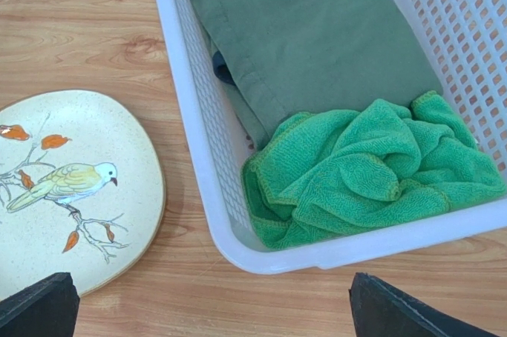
Question: Is it a move to the right to line the TCP up with the cream speckled dish at (54, 182)? (yes/no)
Answer: no

Question: Along the gripper's forward direction, how far do the fingertips have left to the bright green cloth at (355, 173)? (Unit: m)
Answer: 0.159

Question: how far is the bright green cloth at (355, 173) off the gripper centerline, left or right? (Unit: m)
Answer: 0.097 right

Question: Suppose you drive the end effector forward by 0.4 m. Would you still come up short of the white lattice basket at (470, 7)? (yes/no)
Answer: no

Question: Relative to the hand, does the white lattice basket fall on the left or right?
Answer: right

